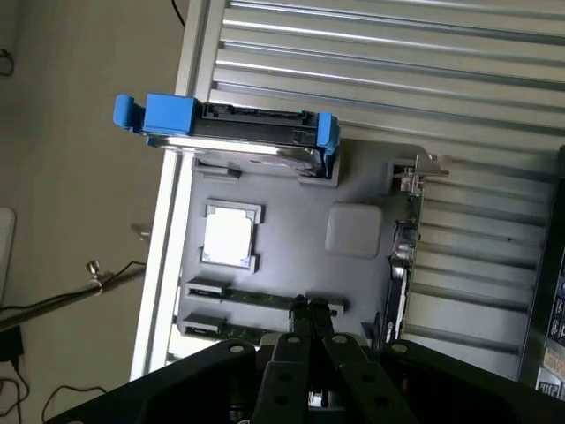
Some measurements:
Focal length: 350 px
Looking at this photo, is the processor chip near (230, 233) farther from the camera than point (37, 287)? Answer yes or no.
No.
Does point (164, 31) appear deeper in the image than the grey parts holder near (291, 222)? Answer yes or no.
Yes.
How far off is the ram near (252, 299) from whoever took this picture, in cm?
About 30.9 centimeters.
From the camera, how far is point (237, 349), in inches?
About 4.1 inches.
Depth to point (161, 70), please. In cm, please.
About 119.9 centimeters.
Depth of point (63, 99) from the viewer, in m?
About 1.252 meters.
